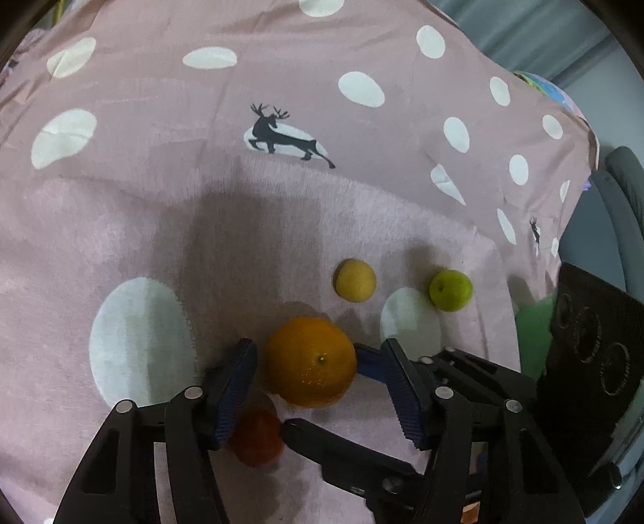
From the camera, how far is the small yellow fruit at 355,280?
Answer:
15.4 cm
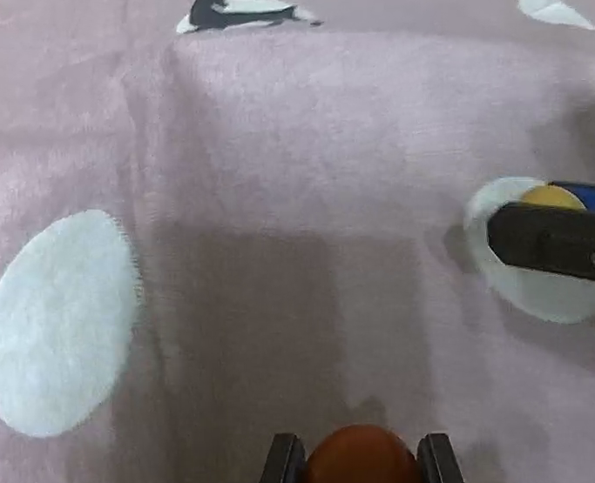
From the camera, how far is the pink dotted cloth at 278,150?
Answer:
20.9 cm
